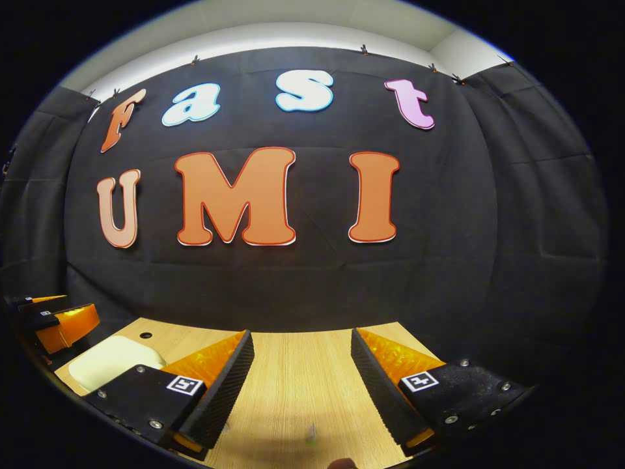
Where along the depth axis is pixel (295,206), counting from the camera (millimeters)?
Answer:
561 millimeters
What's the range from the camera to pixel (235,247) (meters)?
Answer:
0.567 meters
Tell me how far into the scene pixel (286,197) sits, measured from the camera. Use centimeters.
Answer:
55.3 centimeters
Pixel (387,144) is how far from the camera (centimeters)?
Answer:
56.0 centimeters
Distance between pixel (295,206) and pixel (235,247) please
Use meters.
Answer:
0.217 meters
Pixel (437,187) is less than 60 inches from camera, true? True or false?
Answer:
True
